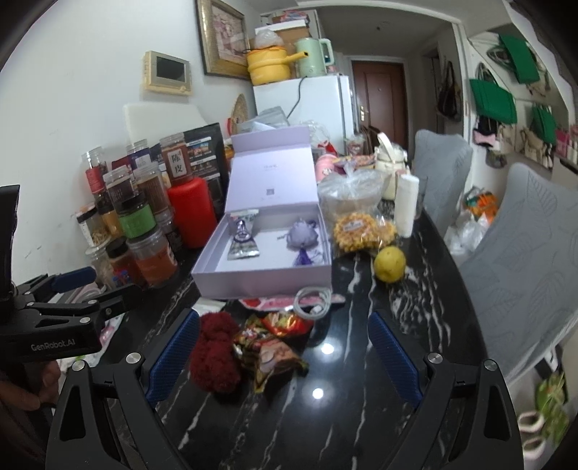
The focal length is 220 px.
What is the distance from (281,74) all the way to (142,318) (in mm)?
1199

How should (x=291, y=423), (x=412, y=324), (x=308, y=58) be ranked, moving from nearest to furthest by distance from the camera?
(x=291, y=423), (x=412, y=324), (x=308, y=58)

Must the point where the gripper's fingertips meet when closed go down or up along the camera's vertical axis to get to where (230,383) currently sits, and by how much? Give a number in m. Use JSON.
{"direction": "down", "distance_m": 0.110}

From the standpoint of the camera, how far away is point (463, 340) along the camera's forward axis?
0.215 m

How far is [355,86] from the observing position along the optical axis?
291.7cm

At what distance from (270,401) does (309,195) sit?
1.378ft

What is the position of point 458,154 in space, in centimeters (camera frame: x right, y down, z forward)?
(50.9, -27.0, 45.8)

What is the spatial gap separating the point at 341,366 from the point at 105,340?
1.310 ft

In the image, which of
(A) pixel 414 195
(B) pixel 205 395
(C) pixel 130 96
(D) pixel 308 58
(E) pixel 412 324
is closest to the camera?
(B) pixel 205 395

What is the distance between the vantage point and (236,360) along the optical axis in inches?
8.80

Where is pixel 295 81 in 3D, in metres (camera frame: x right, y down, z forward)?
(0.058, -0.843, 0.907)

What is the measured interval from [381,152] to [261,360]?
22.90 inches

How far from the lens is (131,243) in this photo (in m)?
0.347

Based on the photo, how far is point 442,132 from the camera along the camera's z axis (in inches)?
81.07

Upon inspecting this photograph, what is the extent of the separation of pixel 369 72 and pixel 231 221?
12.796ft

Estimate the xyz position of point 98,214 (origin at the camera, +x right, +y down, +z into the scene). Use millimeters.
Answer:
(-427, -73, 376)

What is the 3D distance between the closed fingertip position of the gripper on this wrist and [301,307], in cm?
17.3

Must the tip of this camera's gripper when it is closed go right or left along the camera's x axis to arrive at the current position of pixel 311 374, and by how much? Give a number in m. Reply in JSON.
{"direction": "right", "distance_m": 0.032}

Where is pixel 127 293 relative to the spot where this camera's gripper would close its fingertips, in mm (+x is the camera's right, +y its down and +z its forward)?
(-115, -3, 2)

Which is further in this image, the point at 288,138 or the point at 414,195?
the point at 288,138

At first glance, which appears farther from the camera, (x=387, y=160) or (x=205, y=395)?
(x=387, y=160)

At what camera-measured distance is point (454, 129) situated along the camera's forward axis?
1.461 meters

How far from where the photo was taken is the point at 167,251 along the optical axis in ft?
1.305

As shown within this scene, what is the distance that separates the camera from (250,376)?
23.9cm

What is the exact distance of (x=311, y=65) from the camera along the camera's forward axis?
86.1cm

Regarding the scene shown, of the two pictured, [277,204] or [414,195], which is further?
[277,204]

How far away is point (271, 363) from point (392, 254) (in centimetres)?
23.8
